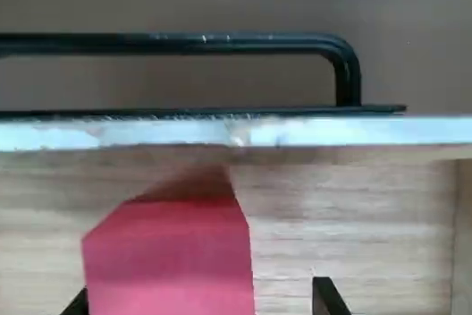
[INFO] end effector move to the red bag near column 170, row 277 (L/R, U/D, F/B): Left 12 mm, up 20 mm and back 40 mm
